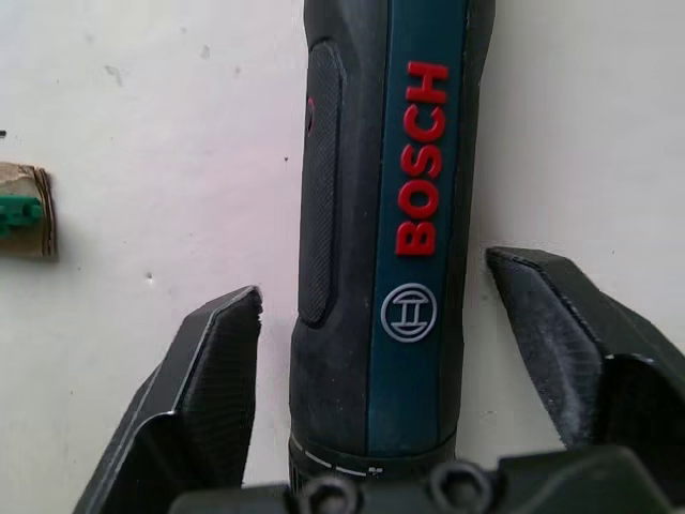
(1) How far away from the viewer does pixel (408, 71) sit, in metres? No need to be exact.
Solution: 0.08 m, roughly.
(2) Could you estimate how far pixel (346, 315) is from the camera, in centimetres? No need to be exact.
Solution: 9 cm from the camera.
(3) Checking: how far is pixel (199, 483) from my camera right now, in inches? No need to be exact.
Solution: Depth: 3 in.
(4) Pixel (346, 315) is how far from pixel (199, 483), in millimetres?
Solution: About 39 mm.
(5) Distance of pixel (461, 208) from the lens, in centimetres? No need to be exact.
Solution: Around 9 cm.
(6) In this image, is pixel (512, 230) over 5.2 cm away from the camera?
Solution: Yes.
